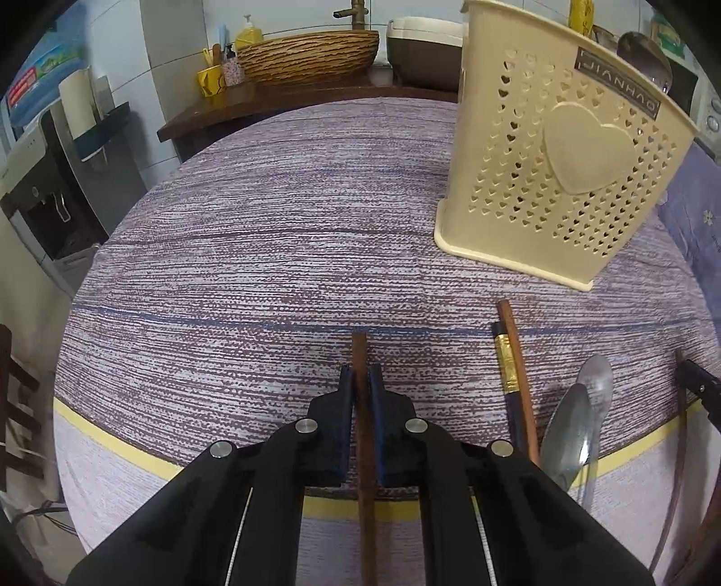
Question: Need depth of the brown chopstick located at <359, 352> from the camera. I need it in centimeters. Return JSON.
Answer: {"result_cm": 13.5}

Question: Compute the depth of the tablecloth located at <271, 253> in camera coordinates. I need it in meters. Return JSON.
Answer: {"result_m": 0.178}

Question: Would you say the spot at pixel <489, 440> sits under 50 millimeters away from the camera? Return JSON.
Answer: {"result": false}

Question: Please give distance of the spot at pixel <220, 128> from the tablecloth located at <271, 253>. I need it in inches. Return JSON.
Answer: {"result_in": 23.9}

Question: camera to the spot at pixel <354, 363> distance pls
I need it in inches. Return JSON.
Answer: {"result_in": 5.2}

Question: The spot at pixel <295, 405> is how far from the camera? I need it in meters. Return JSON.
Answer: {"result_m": 0.123}

